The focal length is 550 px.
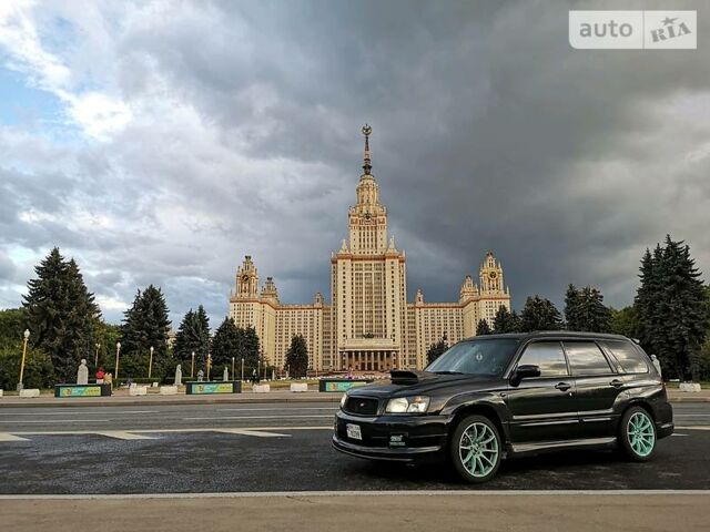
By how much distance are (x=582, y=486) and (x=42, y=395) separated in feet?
122

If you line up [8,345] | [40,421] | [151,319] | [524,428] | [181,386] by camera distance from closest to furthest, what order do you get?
1. [524,428]
2. [40,421]
3. [181,386]
4. [8,345]
5. [151,319]

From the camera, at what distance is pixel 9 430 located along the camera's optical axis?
42.9 ft

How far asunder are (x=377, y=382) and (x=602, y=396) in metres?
3.10

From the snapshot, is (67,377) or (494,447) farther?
(67,377)

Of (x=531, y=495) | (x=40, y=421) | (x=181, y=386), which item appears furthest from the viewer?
(x=181, y=386)

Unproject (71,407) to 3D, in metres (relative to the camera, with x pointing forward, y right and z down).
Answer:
(23.17, -11.88, 5.93)

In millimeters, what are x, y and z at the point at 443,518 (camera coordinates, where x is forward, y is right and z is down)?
(4922, 785, 2246)

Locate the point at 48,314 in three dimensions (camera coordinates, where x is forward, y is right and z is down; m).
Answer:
(52.88, -29.33, 4.61)

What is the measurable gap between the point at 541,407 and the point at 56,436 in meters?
10.0

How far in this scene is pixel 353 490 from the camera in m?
6.03

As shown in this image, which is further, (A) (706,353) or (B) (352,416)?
(A) (706,353)

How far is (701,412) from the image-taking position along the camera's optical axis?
1645 cm

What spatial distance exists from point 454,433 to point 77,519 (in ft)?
12.8

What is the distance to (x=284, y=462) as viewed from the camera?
7.78 meters

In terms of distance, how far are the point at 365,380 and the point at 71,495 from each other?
3138cm

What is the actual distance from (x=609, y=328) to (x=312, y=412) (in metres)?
58.9

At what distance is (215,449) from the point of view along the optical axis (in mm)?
9211

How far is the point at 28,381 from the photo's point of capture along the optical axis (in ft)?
142

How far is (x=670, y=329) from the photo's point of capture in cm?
5178

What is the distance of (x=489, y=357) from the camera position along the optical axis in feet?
24.5

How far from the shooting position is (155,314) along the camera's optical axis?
2785 inches
